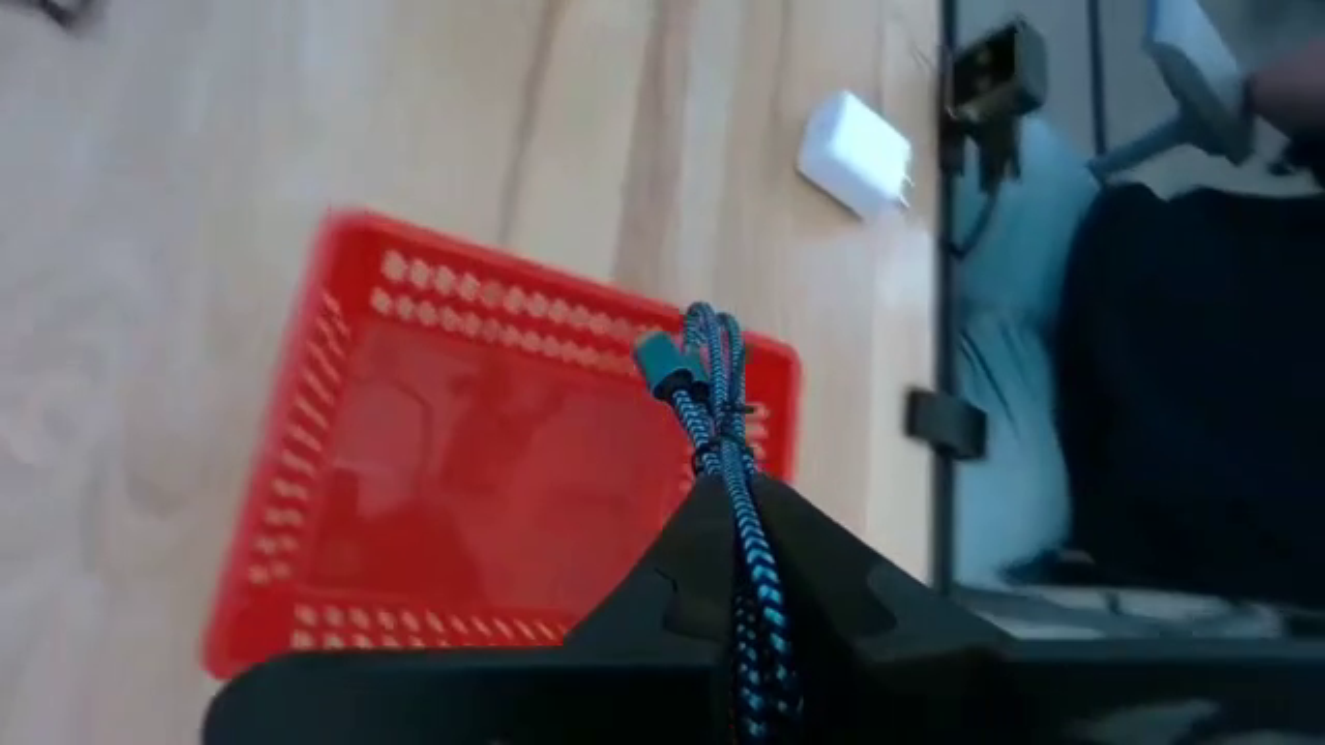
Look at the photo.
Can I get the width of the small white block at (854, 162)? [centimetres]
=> The small white block at (854, 162): about 5.7cm.
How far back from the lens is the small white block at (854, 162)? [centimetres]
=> 30.6cm.
